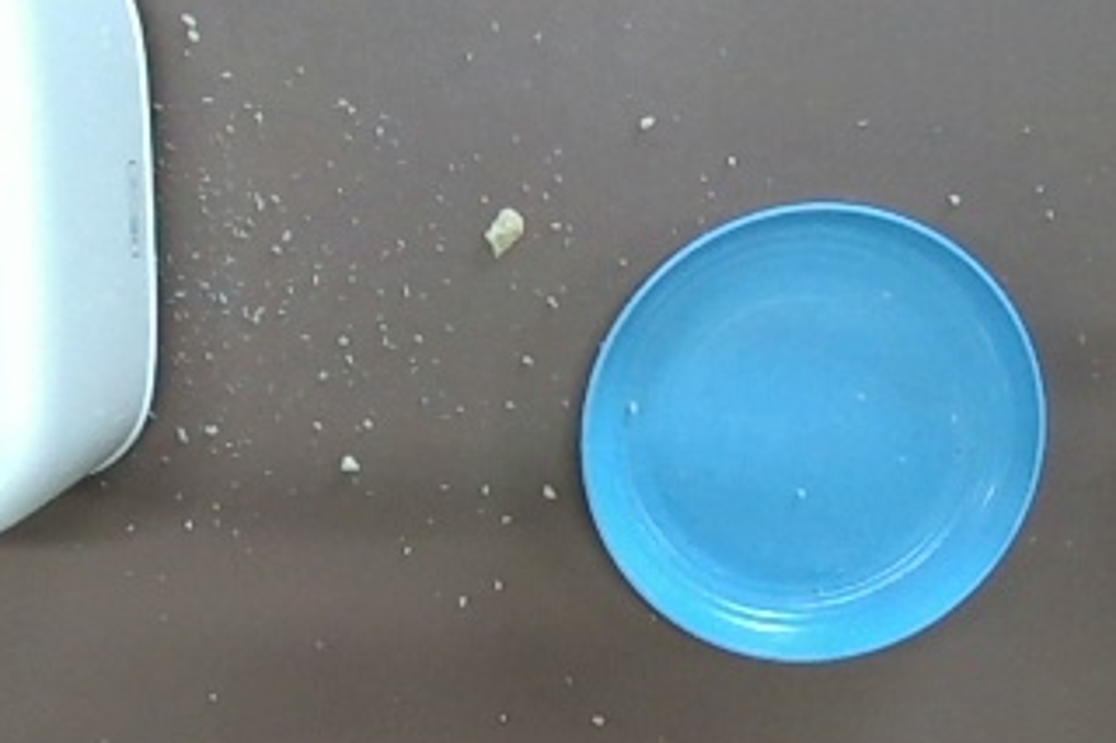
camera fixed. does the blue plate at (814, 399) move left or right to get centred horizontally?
left
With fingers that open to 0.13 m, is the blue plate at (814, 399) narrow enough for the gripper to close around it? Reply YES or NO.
NO
